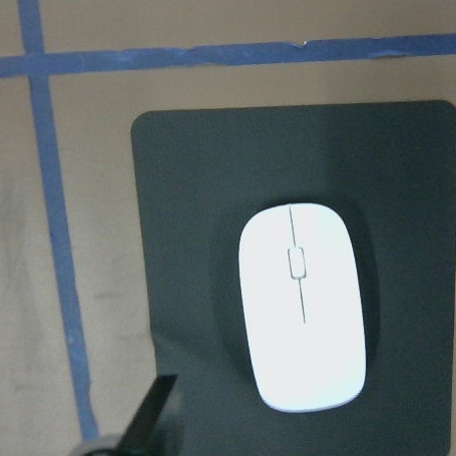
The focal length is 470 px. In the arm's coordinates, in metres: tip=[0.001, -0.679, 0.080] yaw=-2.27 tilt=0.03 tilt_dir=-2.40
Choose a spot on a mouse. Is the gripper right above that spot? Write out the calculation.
Mouse: at (298, 268)
Going straight down, the gripper lands at: (306, 316)
Error right in the picture ~ -0.004 m
Error up in the picture ~ 0.025 m
Picture right, in the arm's axes = (cos(yaw), sin(yaw)) = (cos(-2.27), sin(-2.27)) = (-0.644, -0.765)
Picture up, in the arm's axes = (-sin(yaw), cos(yaw)) = (0.765, -0.644)
Move = error right * picture right + error up * picture up = -0.004 * (-0.644, -0.765) + 0.025 * (0.765, -0.644) = (0.022, -0.013) m
New position = tip + move = (0.001, -0.679) + (0.022, -0.013) = (0.023, -0.692) m
Distance to move = sqrt(0.022**2 + (-0.013)**2) = 0.026 m
Lined up (within 0.02 m)? 0.026 >= 0.02, so no
